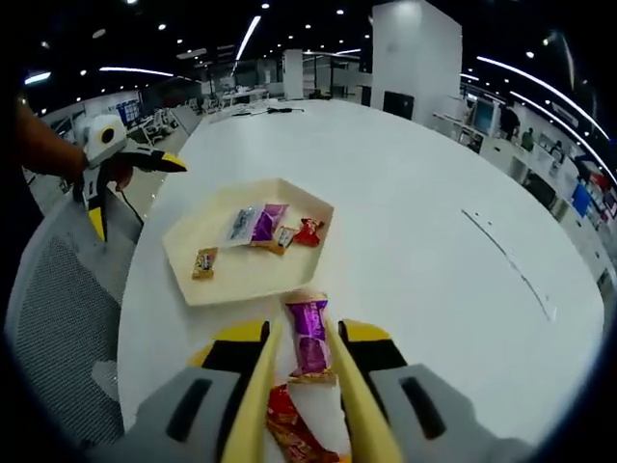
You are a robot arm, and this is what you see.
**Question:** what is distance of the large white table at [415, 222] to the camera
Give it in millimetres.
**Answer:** 279 millimetres

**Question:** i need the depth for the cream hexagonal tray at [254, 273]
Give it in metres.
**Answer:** 0.214 metres

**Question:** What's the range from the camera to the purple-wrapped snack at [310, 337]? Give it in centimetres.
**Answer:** 15.0 centimetres

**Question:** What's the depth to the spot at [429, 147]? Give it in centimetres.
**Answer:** 57.8 centimetres

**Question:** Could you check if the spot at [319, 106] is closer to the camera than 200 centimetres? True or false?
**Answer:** true

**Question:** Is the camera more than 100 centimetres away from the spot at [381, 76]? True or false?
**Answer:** true

